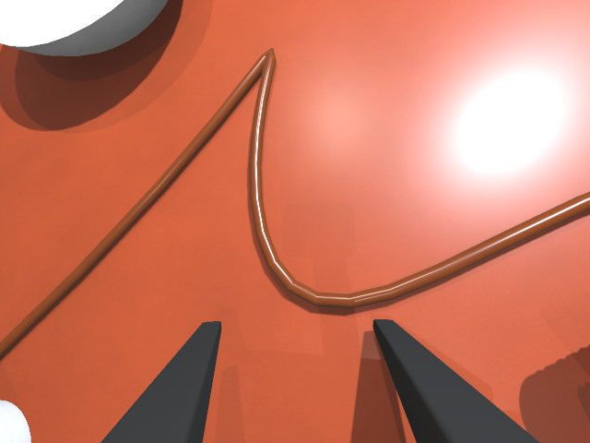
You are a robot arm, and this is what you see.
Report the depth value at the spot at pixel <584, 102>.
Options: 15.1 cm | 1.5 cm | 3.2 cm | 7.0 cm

15.1 cm

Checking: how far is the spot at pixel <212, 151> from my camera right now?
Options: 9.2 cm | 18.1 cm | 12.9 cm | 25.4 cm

18.1 cm

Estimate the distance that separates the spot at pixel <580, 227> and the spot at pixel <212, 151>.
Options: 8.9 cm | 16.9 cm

16.9 cm

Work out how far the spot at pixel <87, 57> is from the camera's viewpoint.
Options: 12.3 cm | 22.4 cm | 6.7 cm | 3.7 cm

22.4 cm

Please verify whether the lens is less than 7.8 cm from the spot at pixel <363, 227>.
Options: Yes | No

No

